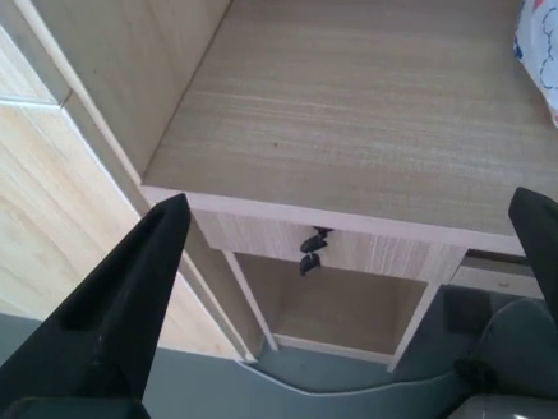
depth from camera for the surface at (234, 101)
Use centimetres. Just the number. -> 42.6
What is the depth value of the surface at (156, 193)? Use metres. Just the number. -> 0.388
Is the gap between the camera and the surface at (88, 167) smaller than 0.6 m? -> Yes
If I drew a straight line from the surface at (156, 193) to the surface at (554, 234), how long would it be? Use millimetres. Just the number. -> 339
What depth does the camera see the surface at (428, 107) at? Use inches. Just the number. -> 15.6
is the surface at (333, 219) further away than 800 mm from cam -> No
